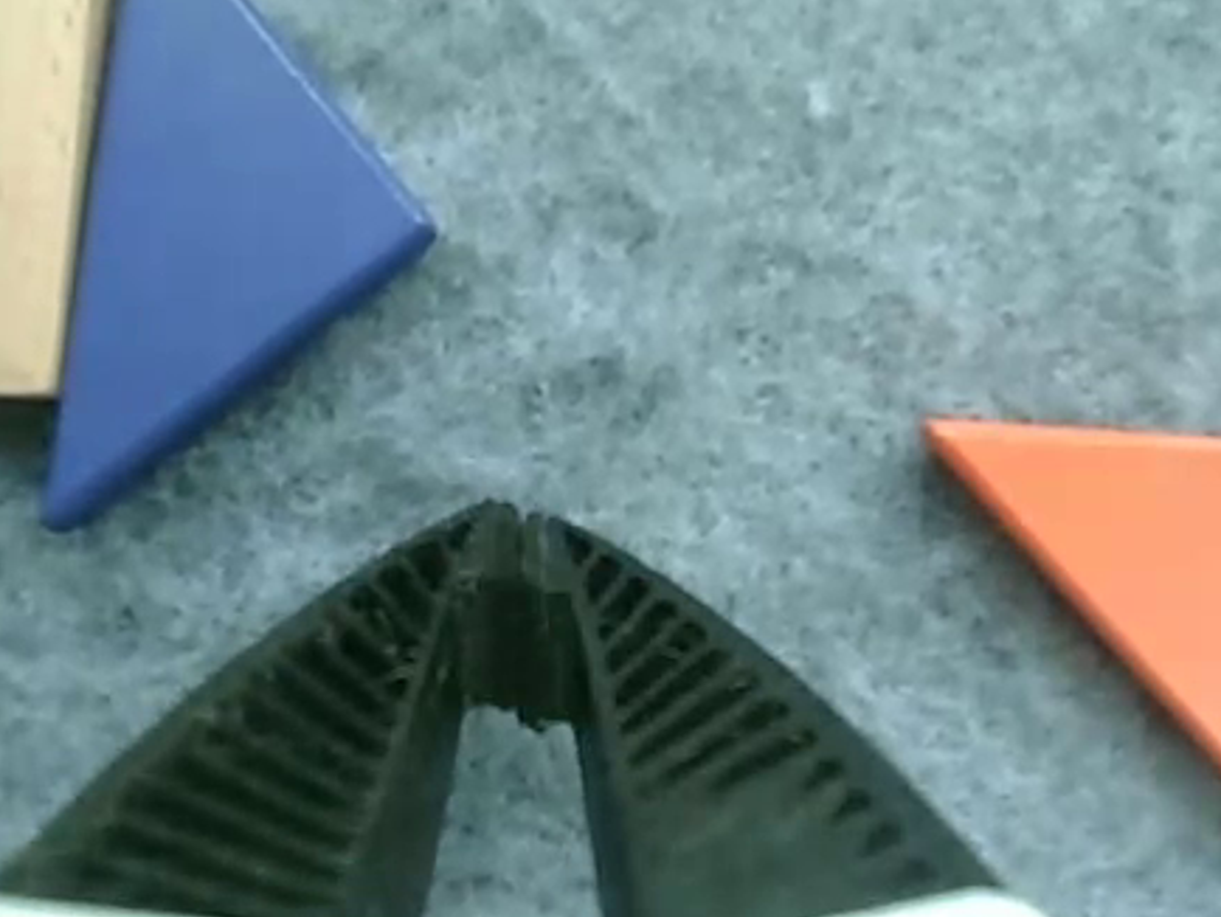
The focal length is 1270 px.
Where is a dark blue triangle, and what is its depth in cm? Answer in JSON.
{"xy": [209, 203], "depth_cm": 12.7}
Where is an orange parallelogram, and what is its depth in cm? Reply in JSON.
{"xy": [1219, 597], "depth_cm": 12.4}
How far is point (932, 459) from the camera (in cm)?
13.4
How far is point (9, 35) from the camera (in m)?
0.129
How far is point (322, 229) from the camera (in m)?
0.126
